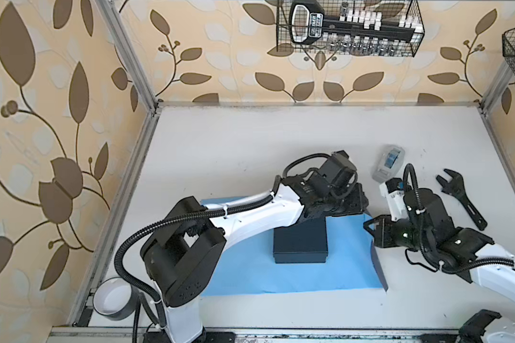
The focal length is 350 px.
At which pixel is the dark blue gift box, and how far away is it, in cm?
(307, 243), 84.2 cm
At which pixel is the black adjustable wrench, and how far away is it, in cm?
(455, 186), 100.4 cm
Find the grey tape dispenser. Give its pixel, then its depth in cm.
(389, 158), 102.0 cm
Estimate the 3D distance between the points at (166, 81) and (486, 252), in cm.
105.8
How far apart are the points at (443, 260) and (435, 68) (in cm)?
72.0
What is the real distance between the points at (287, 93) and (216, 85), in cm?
24.7
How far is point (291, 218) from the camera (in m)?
0.61
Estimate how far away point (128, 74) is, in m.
1.13
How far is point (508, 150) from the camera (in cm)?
115.6
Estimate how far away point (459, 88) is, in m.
1.21
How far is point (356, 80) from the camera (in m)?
1.19
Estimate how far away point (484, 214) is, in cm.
95.5
